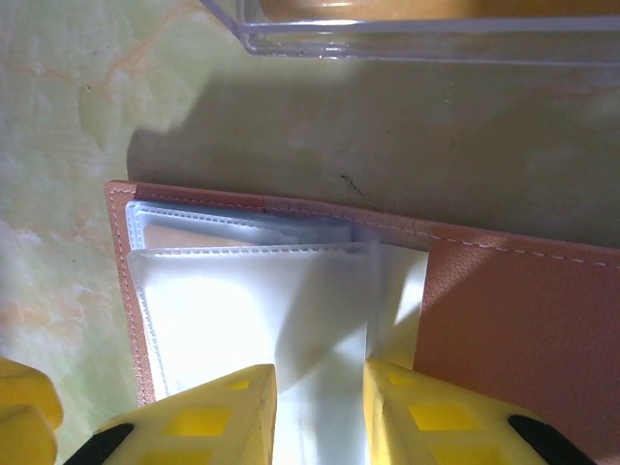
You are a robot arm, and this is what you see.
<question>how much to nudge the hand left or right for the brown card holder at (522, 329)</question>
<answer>Right 4.0 cm</answer>
